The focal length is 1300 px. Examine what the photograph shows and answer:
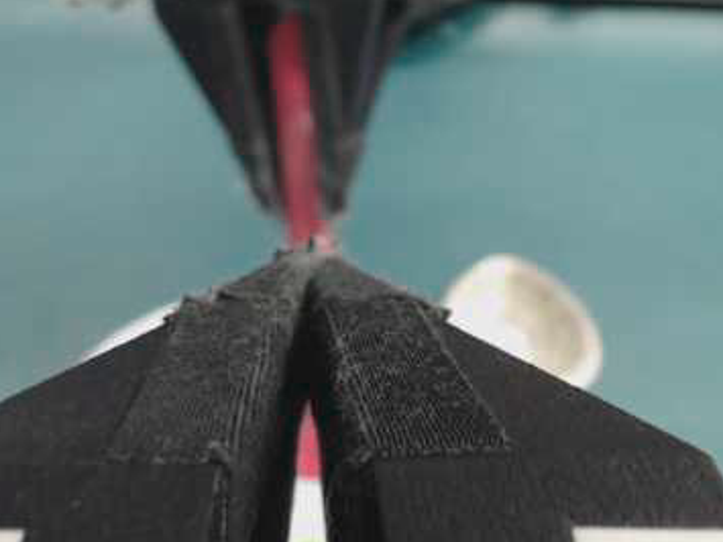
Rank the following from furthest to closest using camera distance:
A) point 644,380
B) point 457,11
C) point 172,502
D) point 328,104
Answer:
point 457,11, point 644,380, point 328,104, point 172,502

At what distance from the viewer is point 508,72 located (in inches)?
27.03

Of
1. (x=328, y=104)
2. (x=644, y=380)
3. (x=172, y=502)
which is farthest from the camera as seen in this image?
(x=644, y=380)

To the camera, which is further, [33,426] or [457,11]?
[457,11]

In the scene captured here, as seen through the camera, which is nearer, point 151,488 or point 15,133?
point 151,488

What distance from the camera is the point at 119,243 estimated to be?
0.553 metres

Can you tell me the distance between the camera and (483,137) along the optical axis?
638mm

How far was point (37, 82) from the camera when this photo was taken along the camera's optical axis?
2.125 ft

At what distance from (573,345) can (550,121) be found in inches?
7.28

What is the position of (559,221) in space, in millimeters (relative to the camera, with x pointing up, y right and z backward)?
(22, 88, -587)

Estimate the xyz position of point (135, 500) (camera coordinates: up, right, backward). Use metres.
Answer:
(-0.012, -0.011, -0.065)

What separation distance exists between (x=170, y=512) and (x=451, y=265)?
1.625 ft

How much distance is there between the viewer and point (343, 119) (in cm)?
31.3

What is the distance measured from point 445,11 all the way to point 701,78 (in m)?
0.141

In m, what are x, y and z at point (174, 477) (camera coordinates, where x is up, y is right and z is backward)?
(-0.011, -0.010, -0.066)

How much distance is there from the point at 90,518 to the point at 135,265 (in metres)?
0.485

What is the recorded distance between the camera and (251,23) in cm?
31.4

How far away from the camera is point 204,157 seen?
1.986ft

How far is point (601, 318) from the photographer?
21.19 inches

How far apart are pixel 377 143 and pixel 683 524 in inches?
22.38

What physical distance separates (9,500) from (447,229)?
0.517 m

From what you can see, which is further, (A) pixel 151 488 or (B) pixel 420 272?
(B) pixel 420 272

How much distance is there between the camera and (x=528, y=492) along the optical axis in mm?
65
